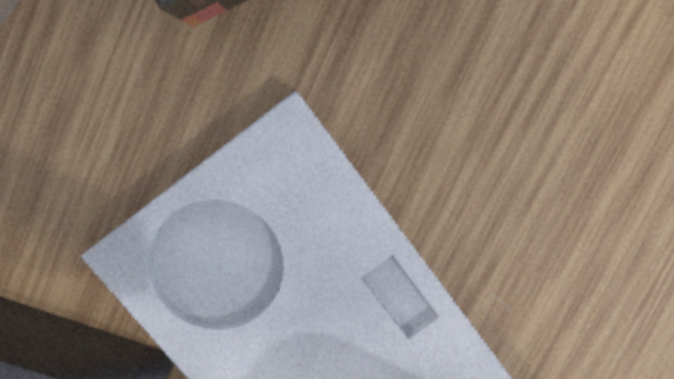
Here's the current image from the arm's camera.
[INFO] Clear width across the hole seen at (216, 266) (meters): 0.034
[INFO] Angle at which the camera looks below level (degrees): 82
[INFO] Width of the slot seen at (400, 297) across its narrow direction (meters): 0.010
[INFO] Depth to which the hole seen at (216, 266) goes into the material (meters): 0.006
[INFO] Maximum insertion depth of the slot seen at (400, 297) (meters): 0.005
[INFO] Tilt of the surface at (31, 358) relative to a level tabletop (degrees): 90
